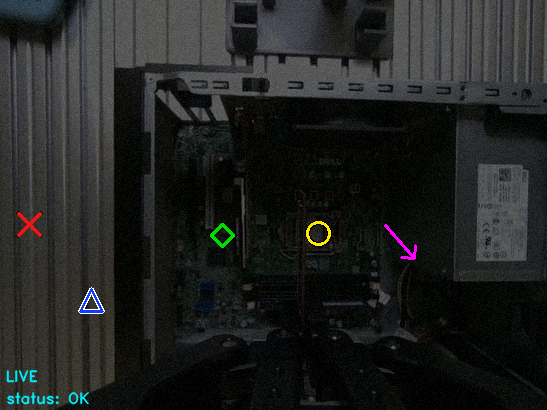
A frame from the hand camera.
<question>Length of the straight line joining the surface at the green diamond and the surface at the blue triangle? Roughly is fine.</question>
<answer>Approximately 18 cm</answer>
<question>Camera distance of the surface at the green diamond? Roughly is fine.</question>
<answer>Approximately 40 cm</answer>
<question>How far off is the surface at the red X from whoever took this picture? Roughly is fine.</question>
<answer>Approximately 40 cm</answer>
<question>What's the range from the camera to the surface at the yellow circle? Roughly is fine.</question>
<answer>Approximately 40 cm</answer>
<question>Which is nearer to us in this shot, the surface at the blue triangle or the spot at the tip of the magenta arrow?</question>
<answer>The spot at the tip of the magenta arrow</answer>
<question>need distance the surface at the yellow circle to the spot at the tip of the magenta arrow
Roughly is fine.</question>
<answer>Approximately 11 cm</answer>
